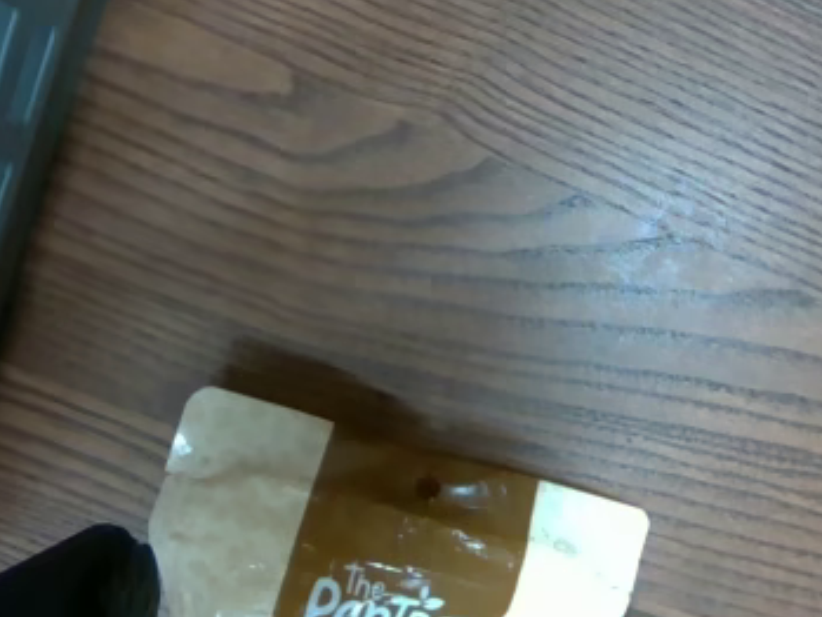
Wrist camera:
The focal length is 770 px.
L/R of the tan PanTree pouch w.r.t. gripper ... Left
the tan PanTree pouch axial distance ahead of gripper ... 3.8 inches
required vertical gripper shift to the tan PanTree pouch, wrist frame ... Down 4.0 inches
